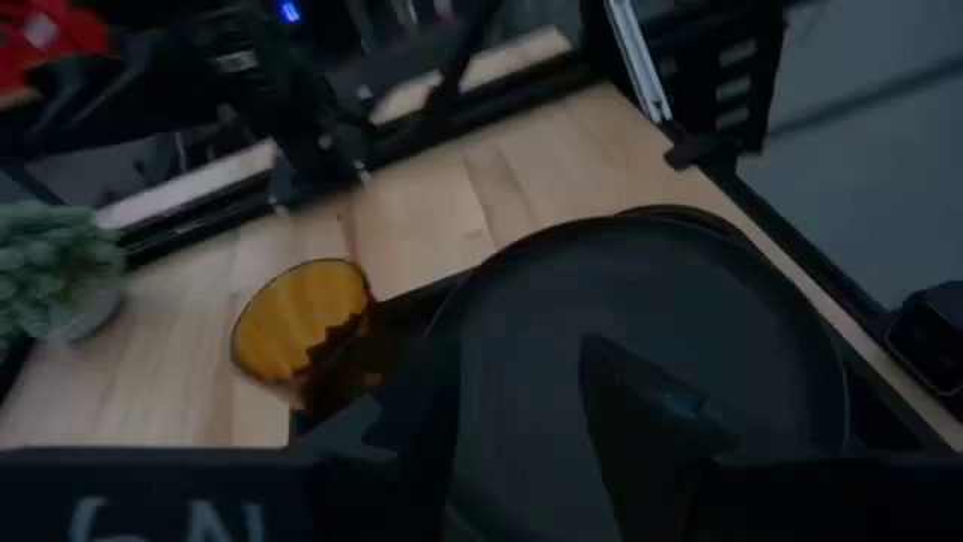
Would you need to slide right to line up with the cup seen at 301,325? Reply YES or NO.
NO.
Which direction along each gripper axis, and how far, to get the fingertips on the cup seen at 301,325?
12.2 cm left; 7.4 cm down; 17.1 cm forward.
